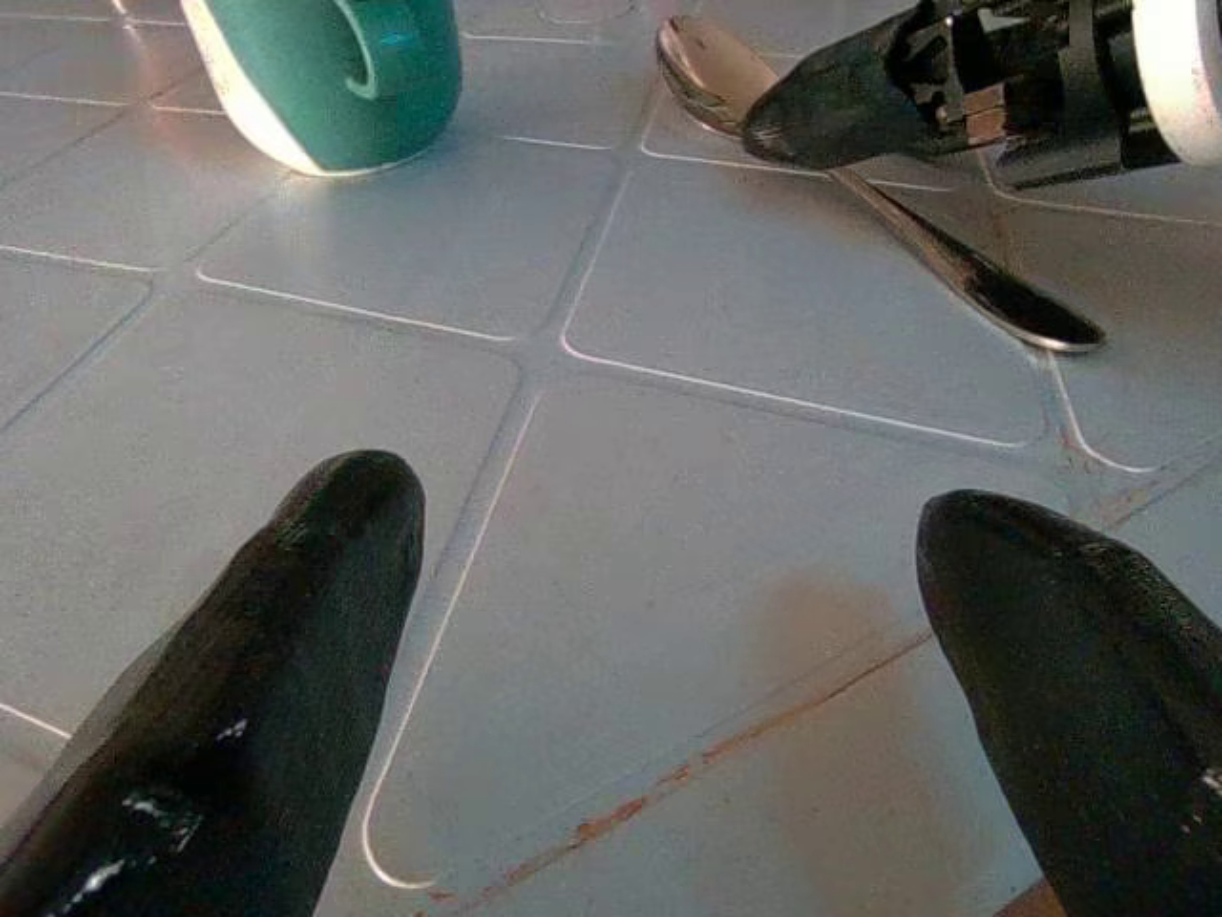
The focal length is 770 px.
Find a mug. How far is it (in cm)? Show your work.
Location: (340, 86)
Edges: (216, 87), (459, 87)
Apparent size = 459 − 216 = 243 px
Physical size ≈ 7.2 cm
Depth = focal length × physical size / apparent size = 770 × 7.2 / 243 = 22.8 cm
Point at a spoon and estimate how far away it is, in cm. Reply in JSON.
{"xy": [715, 75], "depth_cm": 24.6}
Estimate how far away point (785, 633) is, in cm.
11.9
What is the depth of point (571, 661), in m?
0.118
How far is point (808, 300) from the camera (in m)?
0.181
